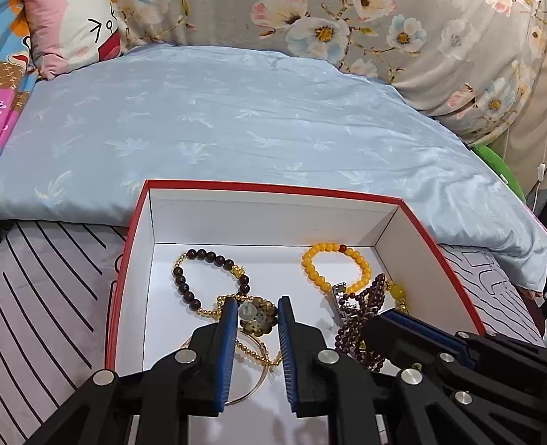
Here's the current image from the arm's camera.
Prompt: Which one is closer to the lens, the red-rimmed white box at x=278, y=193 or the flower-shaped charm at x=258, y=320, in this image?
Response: the flower-shaped charm

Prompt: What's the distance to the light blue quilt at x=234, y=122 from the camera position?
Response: 35.8 cm

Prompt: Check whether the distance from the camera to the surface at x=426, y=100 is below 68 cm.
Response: no

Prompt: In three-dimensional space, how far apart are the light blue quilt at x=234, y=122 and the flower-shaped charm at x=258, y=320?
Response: 30.1 cm

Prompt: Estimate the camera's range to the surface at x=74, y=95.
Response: 34.8 cm

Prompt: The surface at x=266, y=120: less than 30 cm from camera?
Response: no

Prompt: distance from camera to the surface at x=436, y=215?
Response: 31.2 cm

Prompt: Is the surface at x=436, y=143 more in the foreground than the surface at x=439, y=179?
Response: no

